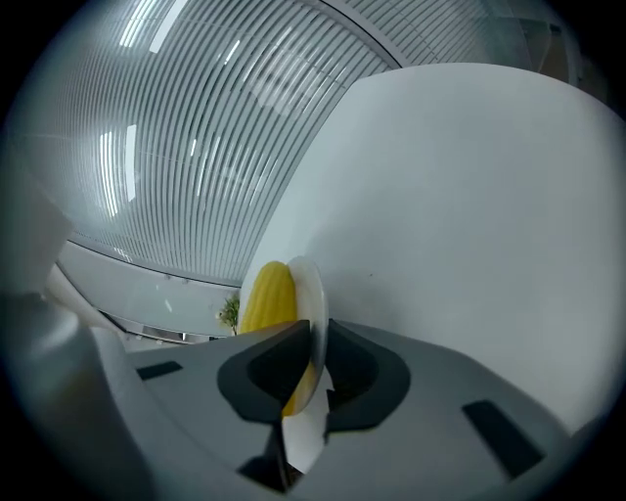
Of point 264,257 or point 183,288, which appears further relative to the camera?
point 183,288

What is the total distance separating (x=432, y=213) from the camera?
0.09 meters

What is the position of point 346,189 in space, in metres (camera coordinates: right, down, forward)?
(0.042, -0.077, 0.181)

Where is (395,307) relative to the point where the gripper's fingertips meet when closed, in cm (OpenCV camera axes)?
(6.5, -1.1, -1.2)

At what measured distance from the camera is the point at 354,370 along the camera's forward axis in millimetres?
70

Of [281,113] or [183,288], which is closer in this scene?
[281,113]

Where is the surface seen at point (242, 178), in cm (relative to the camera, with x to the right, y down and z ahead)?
(-21.9, -21.4, 39.7)

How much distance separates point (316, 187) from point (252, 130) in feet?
0.89

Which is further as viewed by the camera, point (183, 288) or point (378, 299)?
point (183, 288)

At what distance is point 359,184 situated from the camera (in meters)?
0.16

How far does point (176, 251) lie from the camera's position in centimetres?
49.9

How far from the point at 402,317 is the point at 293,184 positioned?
0.38 meters

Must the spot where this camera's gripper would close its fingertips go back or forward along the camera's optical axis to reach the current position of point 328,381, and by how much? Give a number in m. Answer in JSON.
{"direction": "forward", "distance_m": 0.027}

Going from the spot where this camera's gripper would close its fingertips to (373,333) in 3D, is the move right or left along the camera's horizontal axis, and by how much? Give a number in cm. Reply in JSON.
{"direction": "right", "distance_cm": 4.0}

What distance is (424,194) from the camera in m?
0.10

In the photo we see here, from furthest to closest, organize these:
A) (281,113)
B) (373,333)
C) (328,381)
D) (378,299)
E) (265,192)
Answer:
(265,192), (281,113), (328,381), (378,299), (373,333)

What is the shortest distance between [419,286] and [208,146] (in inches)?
20.51

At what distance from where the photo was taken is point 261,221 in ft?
1.71

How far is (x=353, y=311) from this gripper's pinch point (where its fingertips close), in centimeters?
4.7

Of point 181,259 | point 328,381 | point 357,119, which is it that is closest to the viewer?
point 328,381

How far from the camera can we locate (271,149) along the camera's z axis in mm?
363

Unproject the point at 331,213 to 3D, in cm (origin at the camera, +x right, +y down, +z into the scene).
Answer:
(2.3, -4.8, 19.7)

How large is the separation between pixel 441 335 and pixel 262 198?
1.687ft

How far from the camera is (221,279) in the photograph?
689 millimetres

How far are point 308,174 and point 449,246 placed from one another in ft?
0.97

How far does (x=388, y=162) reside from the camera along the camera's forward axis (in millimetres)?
130

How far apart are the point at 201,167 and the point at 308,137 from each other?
1.064ft
